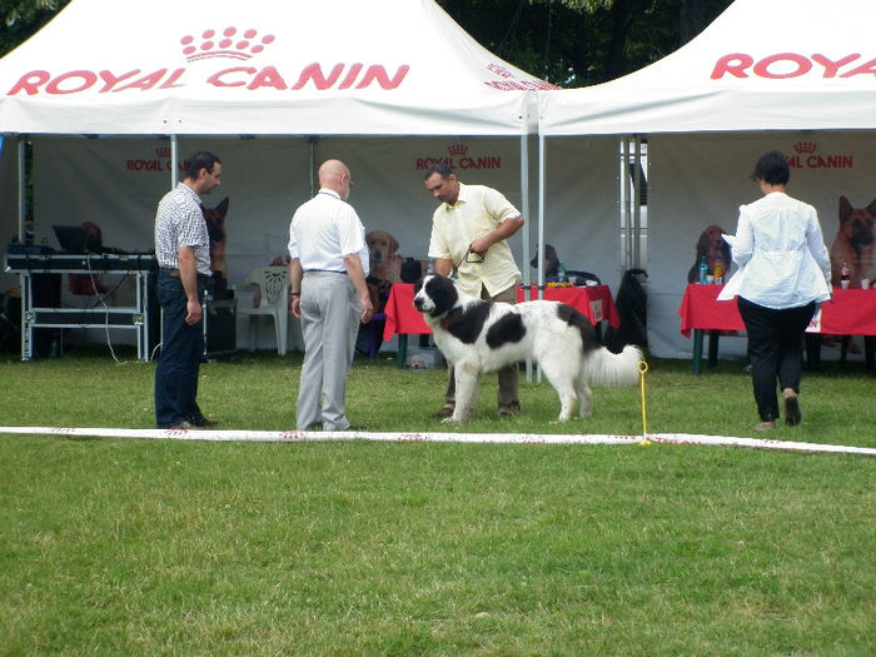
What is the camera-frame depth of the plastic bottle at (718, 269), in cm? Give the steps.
Edge pixels: (718, 258), (718, 284)
Real size across the line of sight ~ 26.5 cm
Size in pixels = 284 - 258 = 26 px
Focal length ~ 2530 px
Depth = focal length * real size / size in pixels = 2530 * 26.5 / 26 = 2578.7 cm
